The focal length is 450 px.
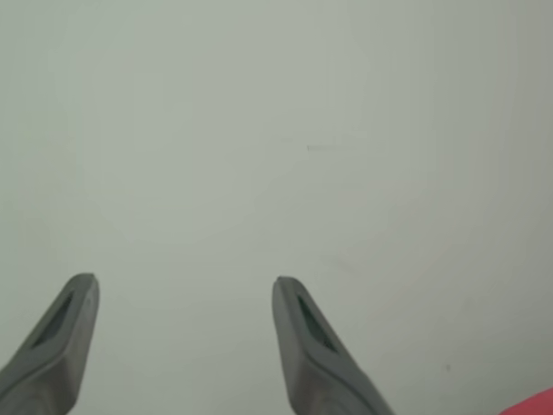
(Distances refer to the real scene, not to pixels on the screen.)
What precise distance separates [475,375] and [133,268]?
509 millimetres

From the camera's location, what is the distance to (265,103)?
590 millimetres

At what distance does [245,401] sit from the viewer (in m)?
0.656

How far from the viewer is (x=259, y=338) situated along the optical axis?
639mm

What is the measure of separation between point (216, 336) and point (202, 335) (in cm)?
2.0

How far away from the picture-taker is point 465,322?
2.122 ft

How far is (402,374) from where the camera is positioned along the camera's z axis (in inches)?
25.88

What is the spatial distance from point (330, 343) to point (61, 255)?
614mm

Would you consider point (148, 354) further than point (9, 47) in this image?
Yes

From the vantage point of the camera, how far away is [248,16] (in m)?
0.573

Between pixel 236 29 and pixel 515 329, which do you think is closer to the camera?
pixel 236 29

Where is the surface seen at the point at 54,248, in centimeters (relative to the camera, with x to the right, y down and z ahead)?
(-32.4, 5.7, 60.7)

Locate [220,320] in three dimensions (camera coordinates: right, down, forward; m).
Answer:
(-0.082, 0.163, 0.633)

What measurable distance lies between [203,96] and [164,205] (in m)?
0.152

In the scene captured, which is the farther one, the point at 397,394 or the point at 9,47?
the point at 397,394

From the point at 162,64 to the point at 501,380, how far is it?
2.087 ft

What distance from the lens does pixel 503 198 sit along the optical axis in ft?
2.036

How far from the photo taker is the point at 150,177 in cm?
59.8

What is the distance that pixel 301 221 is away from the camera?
0.616m

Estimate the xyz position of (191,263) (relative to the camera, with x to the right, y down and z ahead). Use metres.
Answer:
(-0.121, 0.079, 0.619)

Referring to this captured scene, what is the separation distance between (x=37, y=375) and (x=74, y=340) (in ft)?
0.037
